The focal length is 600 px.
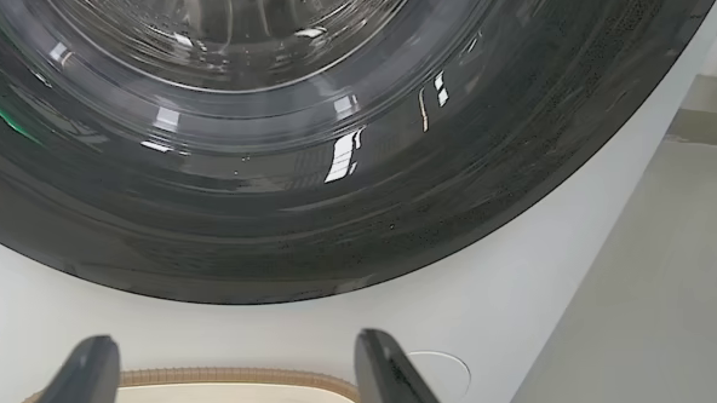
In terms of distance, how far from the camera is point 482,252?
0.452 meters

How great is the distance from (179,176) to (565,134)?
0.716ft

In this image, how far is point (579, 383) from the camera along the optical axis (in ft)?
2.302

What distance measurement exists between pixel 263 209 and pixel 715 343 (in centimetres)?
69.6

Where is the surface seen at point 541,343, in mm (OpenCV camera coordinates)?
(151, 120, 524)

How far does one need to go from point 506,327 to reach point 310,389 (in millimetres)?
168

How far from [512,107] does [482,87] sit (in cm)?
1.9

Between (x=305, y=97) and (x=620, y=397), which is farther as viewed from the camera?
(x=620, y=397)

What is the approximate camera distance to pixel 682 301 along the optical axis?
2.879 feet

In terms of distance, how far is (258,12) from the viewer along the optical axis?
36.5 centimetres

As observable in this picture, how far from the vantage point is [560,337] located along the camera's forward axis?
2.490ft

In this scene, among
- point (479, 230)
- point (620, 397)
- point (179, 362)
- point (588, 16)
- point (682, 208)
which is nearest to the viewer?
point (588, 16)

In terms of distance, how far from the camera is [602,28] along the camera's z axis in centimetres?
32.7

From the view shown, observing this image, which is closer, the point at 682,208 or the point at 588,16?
the point at 588,16

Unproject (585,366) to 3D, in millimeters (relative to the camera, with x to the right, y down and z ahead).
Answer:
(257, 192, 726)

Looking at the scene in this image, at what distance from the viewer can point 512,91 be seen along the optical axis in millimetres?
344

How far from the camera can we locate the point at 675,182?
1203 millimetres

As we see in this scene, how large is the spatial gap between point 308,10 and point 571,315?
0.585 meters

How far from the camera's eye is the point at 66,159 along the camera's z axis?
0.321 meters

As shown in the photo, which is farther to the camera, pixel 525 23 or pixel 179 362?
pixel 179 362

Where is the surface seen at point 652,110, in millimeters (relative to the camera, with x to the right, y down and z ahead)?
(179, -55, 410)

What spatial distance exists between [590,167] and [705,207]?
827 millimetres

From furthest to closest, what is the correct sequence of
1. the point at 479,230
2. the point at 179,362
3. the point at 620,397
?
the point at 620,397 → the point at 179,362 → the point at 479,230
